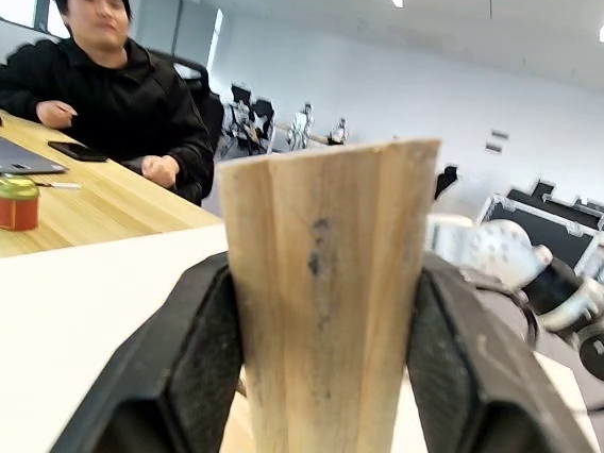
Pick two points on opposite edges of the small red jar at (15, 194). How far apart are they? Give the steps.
Physical size ≈ 7.8 cm
Edge pixels: (15, 175), (15, 230)
Apparent size = 230 − 175 = 55 px
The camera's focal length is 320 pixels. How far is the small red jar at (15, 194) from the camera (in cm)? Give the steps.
Distance = focal length × physical size / apparent size = 320 × 7.8 / 55 = 45.4 cm
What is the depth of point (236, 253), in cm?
7.3
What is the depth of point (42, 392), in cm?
25.9
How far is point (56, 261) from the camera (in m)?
0.414
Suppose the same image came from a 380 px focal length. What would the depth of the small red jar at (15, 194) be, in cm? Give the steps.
Distance = focal length × physical size / apparent size = 380 × 7.8 / 55 = 53.9 cm
